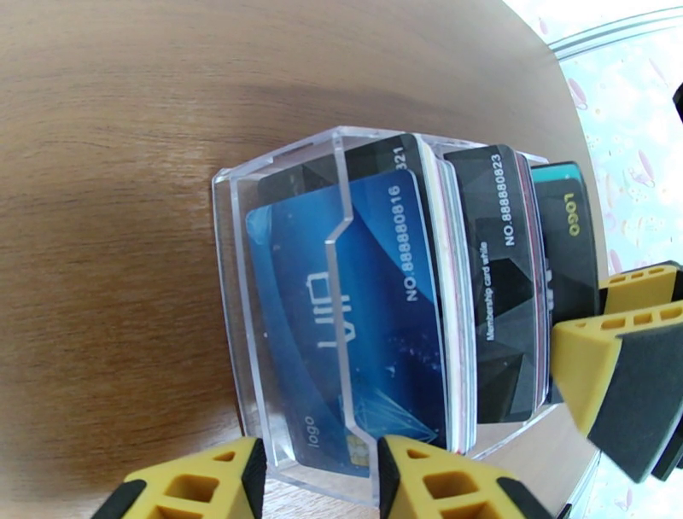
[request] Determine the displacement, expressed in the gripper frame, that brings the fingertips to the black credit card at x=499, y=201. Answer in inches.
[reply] Measured from the fingertips in the gripper frame, the black credit card at x=499, y=201 lies 1.7 inches to the right, 2.4 inches up and 1.0 inches forward.
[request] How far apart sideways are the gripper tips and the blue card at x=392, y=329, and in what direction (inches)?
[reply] The horizontal offset in the image from the tool tip to the blue card at x=392, y=329 is 0.5 inches to the right.
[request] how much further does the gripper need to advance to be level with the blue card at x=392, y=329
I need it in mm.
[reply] The forward distance from the fingertips along the tool axis to the blue card at x=392, y=329 is 5 millimeters.
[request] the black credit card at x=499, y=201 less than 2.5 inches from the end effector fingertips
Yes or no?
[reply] No
